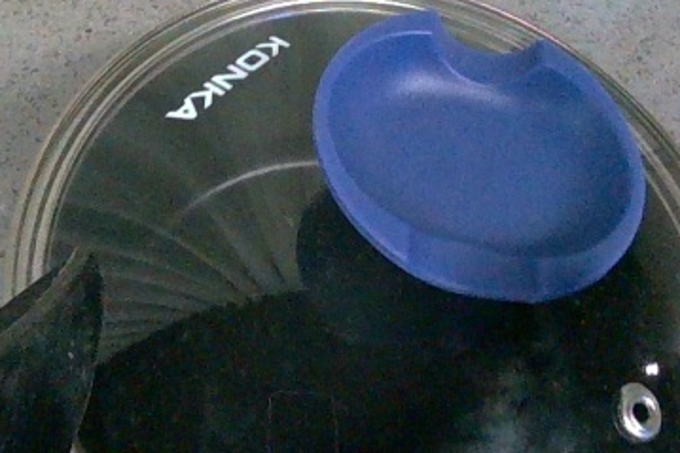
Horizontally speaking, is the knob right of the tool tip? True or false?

true

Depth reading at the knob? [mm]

138 mm

